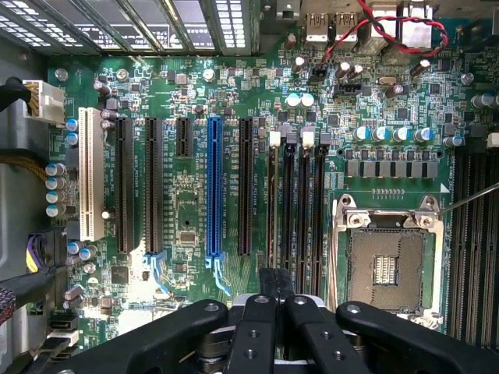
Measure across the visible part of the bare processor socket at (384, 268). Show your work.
Real size ≈ 4.9 cm
Opposite edges: (349, 268), (421, 270)
Apparent size = √((421 - 349)² + (270 - 268)²) = 72 px
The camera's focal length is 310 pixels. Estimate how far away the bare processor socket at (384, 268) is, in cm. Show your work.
Depth = focal length × real size / apparent size = 310 × 4.9 / 72 = 21.1 cm
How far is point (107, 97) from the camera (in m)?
0.203
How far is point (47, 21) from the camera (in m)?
0.160
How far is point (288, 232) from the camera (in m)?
0.203
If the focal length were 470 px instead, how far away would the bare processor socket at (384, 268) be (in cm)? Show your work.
Depth = focal length × real size / apparent size = 470 × 4.9 / 72 = 32.0 cm
